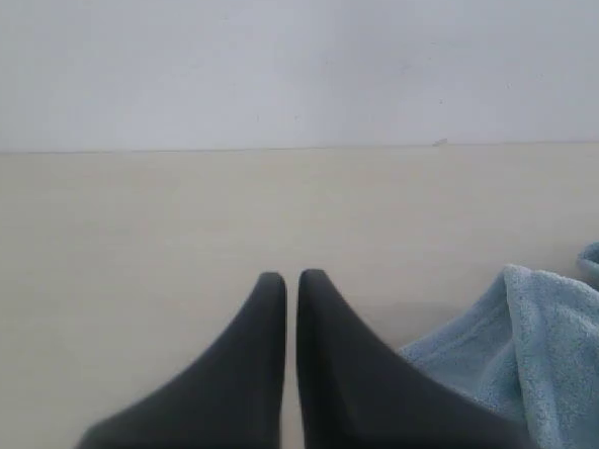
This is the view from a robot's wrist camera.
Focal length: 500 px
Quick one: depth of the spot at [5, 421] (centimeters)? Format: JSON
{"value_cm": 32.0}

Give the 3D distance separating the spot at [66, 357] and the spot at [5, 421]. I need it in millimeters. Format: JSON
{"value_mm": 56}

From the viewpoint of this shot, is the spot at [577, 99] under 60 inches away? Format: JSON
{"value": true}

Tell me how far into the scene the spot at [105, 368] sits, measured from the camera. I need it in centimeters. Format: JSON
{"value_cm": 35.9}

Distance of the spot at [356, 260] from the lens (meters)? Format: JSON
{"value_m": 0.480}

